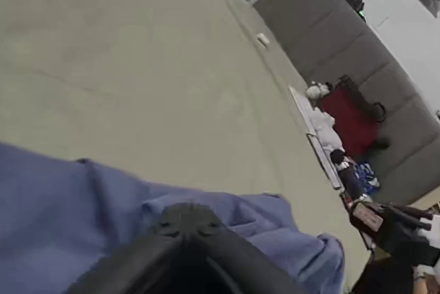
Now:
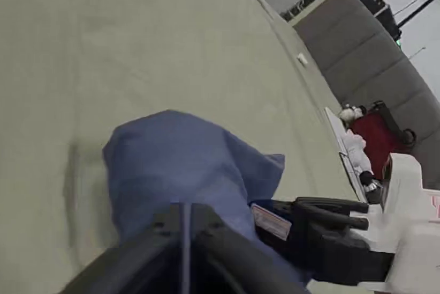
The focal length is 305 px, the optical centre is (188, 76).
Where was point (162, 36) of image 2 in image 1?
[99, 32]
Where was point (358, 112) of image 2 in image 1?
[324, 89]
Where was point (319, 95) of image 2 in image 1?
[282, 75]
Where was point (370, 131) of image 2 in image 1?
[337, 108]
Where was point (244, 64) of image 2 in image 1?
[197, 51]
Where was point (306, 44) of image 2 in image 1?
[267, 22]
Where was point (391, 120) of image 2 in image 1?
[359, 95]
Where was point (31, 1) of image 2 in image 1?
out of view
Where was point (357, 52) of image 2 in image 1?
[320, 27]
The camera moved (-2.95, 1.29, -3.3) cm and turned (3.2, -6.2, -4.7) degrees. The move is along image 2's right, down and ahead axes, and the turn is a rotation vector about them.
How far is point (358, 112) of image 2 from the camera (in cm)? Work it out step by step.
In image 1: (324, 89)
Lens distortion: too large to triangulate
Depth ≈ 98.3 cm
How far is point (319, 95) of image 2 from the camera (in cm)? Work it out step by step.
In image 1: (282, 75)
Lens distortion: too large to triangulate
Depth ≈ 94.1 cm
